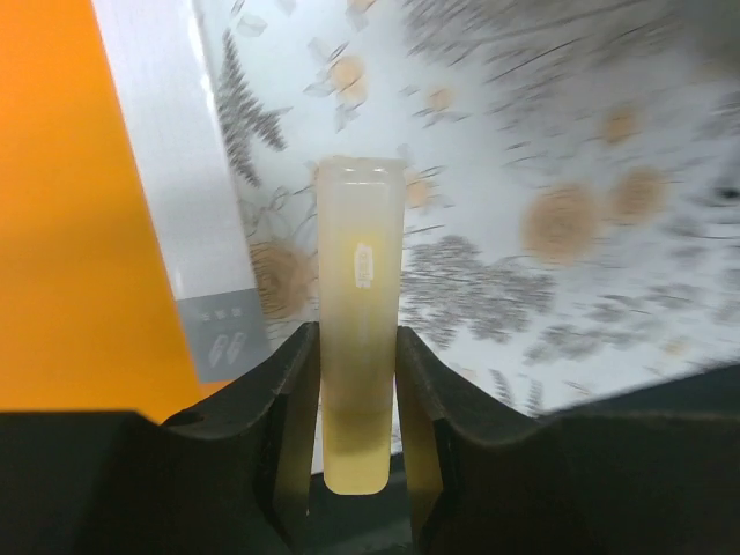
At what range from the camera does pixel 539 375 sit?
0.25 m

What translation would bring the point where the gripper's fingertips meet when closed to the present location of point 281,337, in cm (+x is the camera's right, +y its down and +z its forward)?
(-3.7, 0.9, 7.3)

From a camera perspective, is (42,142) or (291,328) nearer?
(42,142)

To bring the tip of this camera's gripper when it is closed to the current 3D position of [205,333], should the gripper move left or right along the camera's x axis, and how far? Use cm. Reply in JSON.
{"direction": "left", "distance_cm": 6.7}

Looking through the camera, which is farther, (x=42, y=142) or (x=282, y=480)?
(x=42, y=142)

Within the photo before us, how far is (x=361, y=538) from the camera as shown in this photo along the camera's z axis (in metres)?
0.27

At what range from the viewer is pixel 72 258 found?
0.18 metres

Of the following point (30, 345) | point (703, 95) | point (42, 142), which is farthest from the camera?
point (703, 95)

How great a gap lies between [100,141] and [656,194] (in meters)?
0.26

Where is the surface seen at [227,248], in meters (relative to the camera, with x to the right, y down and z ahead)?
(-0.056, -0.014, 0.190)

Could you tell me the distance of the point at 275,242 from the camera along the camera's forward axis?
20.7 cm

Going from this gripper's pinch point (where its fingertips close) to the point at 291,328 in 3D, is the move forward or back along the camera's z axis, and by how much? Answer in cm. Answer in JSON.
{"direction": "forward", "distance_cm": 7.2}

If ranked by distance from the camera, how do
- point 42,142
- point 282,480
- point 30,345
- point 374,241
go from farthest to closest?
point 30,345
point 42,142
point 374,241
point 282,480

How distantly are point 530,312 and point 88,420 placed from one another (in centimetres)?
23.3

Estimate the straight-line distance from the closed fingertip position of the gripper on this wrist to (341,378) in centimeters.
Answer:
1.6

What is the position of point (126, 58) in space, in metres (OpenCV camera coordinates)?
(-0.086, -0.082, 0.165)

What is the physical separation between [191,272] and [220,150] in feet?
0.17

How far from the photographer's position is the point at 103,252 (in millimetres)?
185

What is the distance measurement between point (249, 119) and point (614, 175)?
0.578 feet

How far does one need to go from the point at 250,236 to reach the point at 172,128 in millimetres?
54

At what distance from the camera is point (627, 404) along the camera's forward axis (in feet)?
0.89

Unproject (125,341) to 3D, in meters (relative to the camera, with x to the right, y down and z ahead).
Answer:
(-0.103, 0.026, 0.198)

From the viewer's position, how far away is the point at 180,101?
172 mm

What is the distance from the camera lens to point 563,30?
0.648ft

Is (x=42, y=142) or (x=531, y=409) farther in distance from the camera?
(x=531, y=409)

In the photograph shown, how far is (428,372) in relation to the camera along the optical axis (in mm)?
100

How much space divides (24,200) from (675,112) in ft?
0.96
